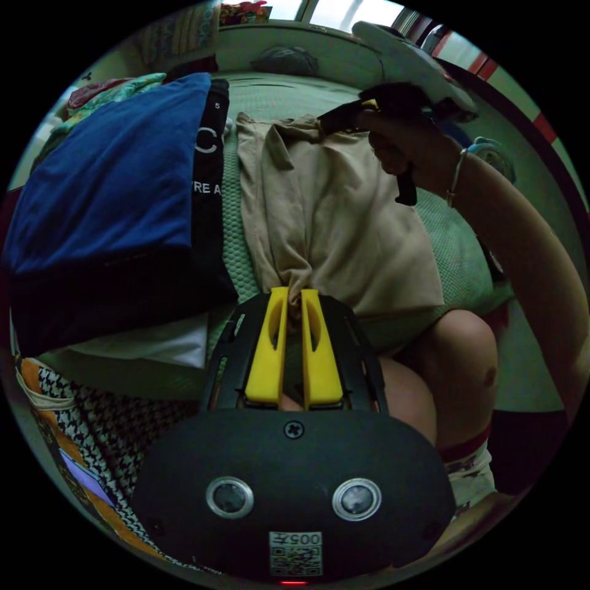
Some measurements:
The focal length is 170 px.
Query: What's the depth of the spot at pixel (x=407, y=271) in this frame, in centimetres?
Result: Around 26.7 cm
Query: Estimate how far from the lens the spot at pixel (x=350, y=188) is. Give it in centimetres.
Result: Around 26.0 cm
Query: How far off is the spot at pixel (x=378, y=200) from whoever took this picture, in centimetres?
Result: Around 28.2 cm
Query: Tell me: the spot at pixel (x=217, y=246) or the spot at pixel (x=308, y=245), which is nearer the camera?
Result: The spot at pixel (x=217, y=246)
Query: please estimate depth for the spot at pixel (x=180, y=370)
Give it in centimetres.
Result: Around 20.0 cm
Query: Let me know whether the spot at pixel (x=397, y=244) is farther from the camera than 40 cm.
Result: No
